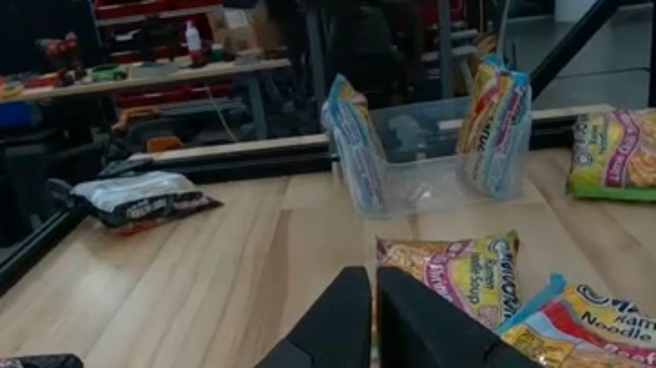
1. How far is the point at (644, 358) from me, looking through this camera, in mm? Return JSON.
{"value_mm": 306}
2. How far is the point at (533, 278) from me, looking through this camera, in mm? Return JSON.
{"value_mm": 456}
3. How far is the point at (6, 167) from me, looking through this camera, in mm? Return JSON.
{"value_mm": 2530}
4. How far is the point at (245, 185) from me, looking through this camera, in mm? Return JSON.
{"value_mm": 750}
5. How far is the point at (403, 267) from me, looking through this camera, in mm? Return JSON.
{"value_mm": 420}
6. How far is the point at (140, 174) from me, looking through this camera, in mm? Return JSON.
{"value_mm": 819}
